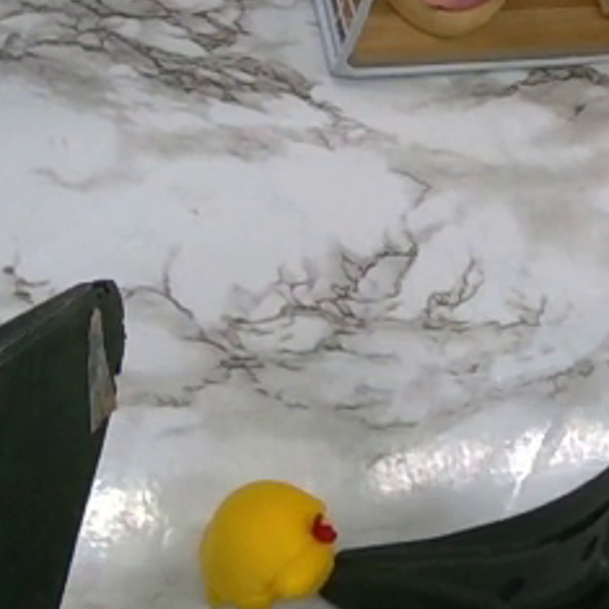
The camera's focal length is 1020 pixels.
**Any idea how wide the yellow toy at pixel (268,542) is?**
~4.2 centimetres

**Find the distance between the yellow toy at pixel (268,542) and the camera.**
~29.2 centimetres

